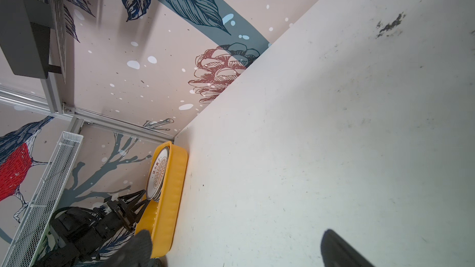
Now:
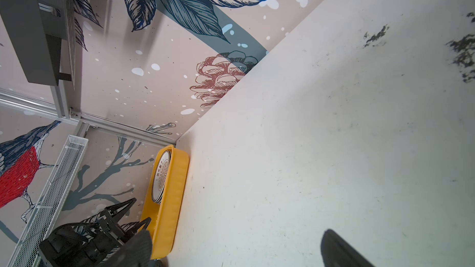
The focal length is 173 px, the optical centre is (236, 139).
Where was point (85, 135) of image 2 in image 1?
[79, 131]
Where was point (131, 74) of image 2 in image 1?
[127, 67]
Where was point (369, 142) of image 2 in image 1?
[384, 139]
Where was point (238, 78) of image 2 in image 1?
[238, 72]
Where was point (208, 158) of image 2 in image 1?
[207, 155]
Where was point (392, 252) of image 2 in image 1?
[410, 257]
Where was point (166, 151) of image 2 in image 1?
[164, 148]
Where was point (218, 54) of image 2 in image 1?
[218, 46]
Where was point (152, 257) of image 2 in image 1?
[151, 256]
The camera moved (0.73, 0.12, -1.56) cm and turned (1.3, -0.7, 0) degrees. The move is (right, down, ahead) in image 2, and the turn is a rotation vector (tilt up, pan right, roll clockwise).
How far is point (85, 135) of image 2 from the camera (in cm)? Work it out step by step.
Same point in image 1: (79, 131)
Lens distortion: small
With the camera's turn undone = (79, 131) rotated by (-1.3, 0.7, 0) degrees = (83, 135)
Parallax in x = 83 - 85 = -2 px, too small to triangulate
Depth by eye ~ 67.5 cm
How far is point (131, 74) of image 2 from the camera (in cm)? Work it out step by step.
Same point in image 1: (127, 67)
Lens distortion: small
With the camera's turn undone = (127, 67) rotated by (-1.3, 0.7, 0) degrees = (131, 72)
Parallax in y = 72 - 74 = -2 px, too small to triangulate
Depth by eye ~ 51.6 cm
